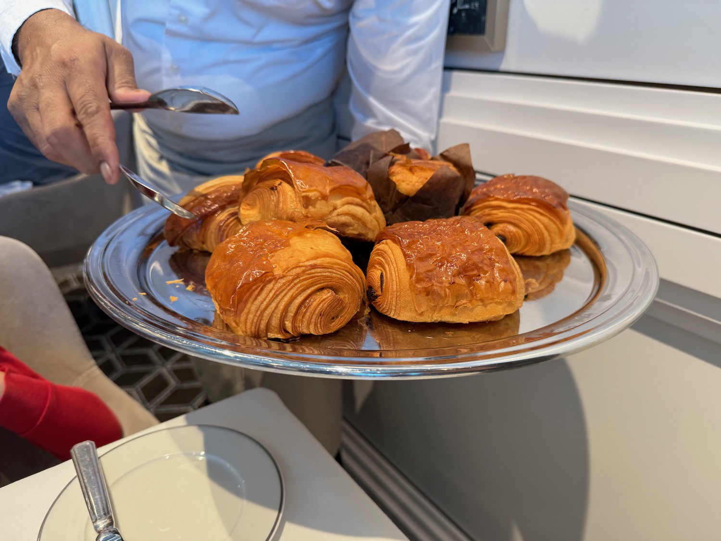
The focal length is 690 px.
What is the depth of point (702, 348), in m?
0.63
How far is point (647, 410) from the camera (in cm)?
67.9
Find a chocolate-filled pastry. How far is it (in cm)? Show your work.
Position in the image: (443, 272)
Opposite edges: (368, 265), (523, 280)
Size in pixels = √((523 - 368)² + (280 - 265)²) = 156 px
Actual size ≈ 10.5 cm
Distance = focal length × actual size / size in pixels = 690 × 10.5 / 156 = 46.4 cm
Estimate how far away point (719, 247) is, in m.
0.58
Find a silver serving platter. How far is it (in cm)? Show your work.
Position in the image: (379, 340)
Opposite edges: (93, 296), (642, 309)
Size in pixels = √((642 - 93)² + (309 - 296)²) = 549 px
Actual size ≈ 36.3 cm
Distance = focal length × actual size / size in pixels = 690 × 36.3 / 549 = 45.6 cm
